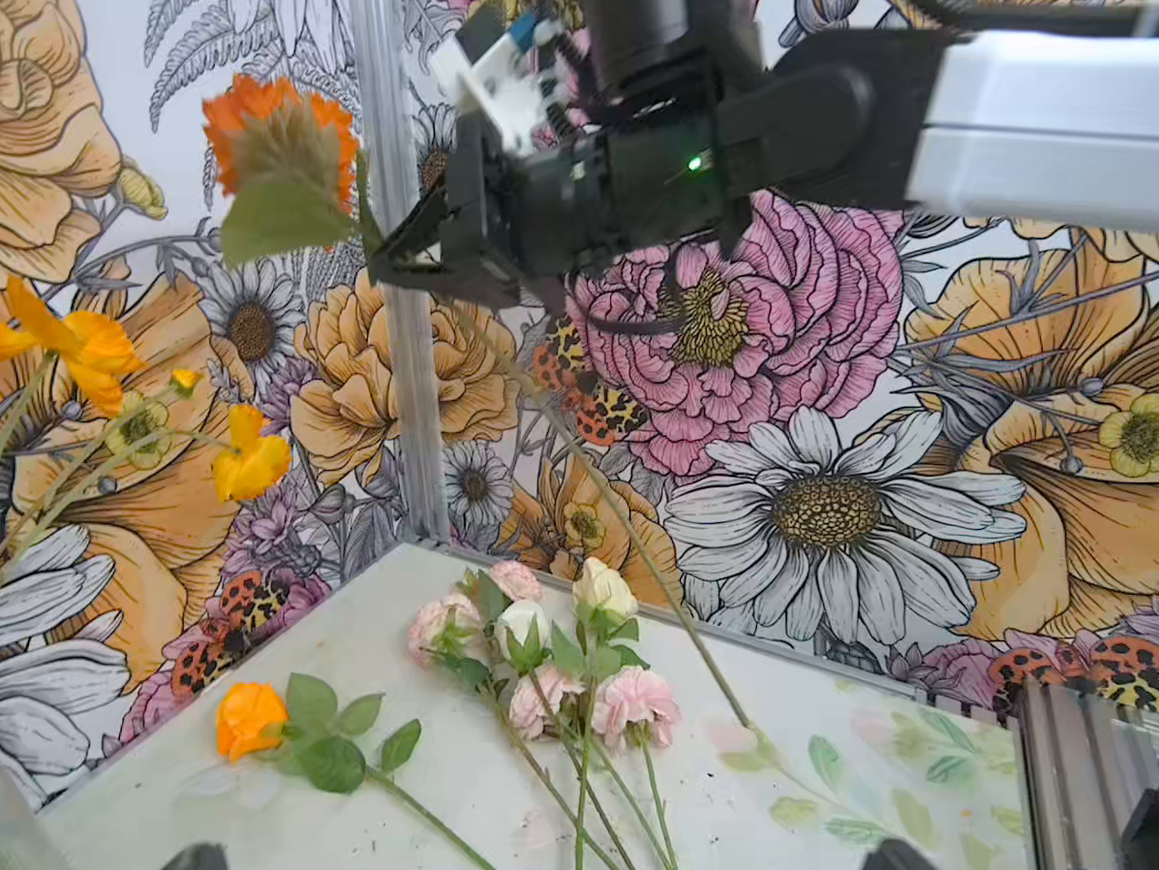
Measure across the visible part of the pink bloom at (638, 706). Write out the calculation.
Actual size ≈ 7.2 cm
Edges: (594, 708), (678, 705)
Size in pixels = √((678 − 594)² + (708 − 705)²) = 84 px
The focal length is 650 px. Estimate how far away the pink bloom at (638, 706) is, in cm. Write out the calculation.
Distance = focal length × actual size ÷ size in pixels = 650 × 7.2 ÷ 84 = 55.7 cm
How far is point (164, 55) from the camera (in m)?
0.53
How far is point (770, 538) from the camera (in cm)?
71.9
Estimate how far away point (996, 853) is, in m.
0.49
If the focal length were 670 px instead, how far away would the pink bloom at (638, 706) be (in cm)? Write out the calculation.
Distance = focal length × actual size ÷ size in pixels = 670 × 7.2 ÷ 84 = 57.4 cm
